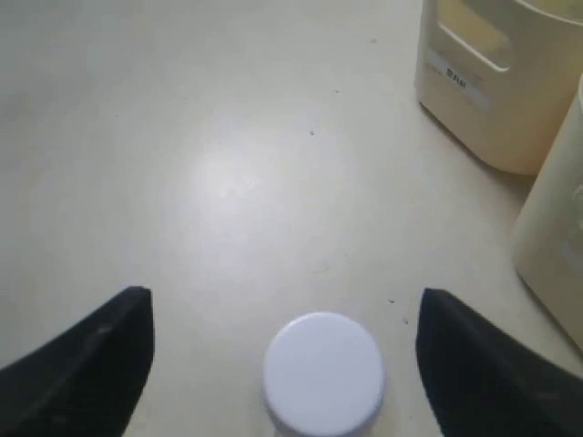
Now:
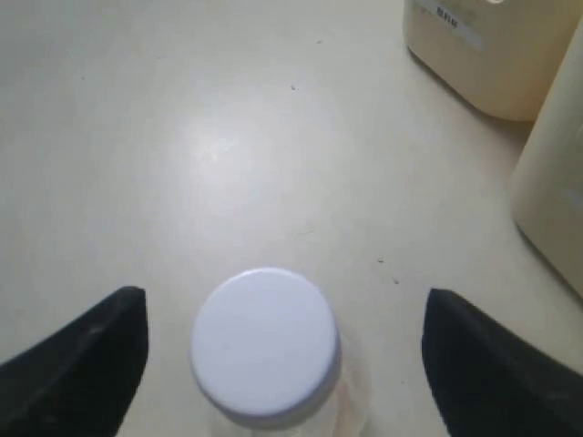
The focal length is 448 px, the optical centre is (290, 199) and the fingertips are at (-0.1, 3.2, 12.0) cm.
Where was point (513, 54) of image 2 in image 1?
[517, 115]
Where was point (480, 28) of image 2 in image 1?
[487, 91]
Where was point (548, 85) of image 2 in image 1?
[549, 144]
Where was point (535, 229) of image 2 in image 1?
[534, 278]
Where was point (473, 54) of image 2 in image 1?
[480, 112]
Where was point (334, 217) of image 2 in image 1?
[348, 257]
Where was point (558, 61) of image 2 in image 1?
[559, 123]
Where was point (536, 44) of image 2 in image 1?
[539, 107]
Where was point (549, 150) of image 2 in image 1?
[548, 208]
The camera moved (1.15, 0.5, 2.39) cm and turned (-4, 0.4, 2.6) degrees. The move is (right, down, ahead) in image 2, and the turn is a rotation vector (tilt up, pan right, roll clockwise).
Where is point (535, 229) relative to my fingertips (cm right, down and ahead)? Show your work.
In image 1: (534, 278)
Lens distortion: small
With the camera's turn undone = (534, 278) rotated by (4, -0.4, -2.6) degrees = (530, 235)
Parallax in y = 235 - 229 = 6 px, too small to triangulate
Depth by eye: about 26.5 cm
Right of the camera: about 14.3 cm
Down from the camera: about 1.8 cm
From the fingertips = (right, down, depth) - fingertips = (14.3, 1.8, 26.5) - (-0.1, 3.2, 12.0) = (14.4, -1.4, 14.5) cm
Is that point where the fingertips would close? no
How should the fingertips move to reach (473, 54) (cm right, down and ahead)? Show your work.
In image 1: (480, 112)
Lens distortion: small
With the camera's turn undone = (480, 112) rotated by (4, -0.4, -2.6) degrees = (475, 71)
Parallax in y = 71 - 54 = 17 px
Pixels from centre = 71 - 199 = -128 px
Depth = (focal length * move down - pixels from centre * move ahead) / parallax = (448 * 0.5 - (-128) * 2.39) / 17 = (224 - (-305.92)) / 17 = 529.92 / 17 = 31.2 cm
Right of the camera: about 12.6 cm
Down from the camera: about -10.0 cm
From the fingertips = (right, down, depth) - fingertips = (12.6, -10.0, 31.2) - (-0.1, 3.2, 12.0) = (12.7, -13.2, 19.2) cm
Is that point where the fingertips would close? no
